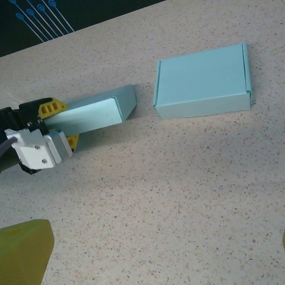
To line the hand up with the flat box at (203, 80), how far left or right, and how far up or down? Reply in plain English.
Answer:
Needs 60 mm right and 1 mm up to point at the flat box at (203, 80).
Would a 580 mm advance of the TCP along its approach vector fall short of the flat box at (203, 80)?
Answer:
No.
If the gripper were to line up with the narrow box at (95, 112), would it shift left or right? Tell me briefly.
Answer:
Left.
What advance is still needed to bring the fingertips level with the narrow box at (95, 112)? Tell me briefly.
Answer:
The narrow box at (95, 112): 273 mm.
